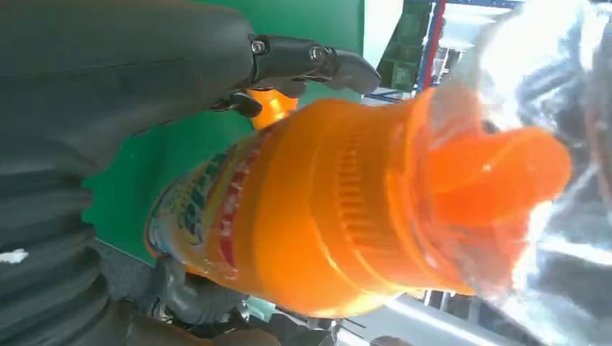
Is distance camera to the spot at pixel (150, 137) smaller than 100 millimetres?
nope
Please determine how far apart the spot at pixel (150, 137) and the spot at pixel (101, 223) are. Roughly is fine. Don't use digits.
ninety-six millimetres
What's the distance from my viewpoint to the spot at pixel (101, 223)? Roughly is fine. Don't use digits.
two hundred ninety-three millimetres
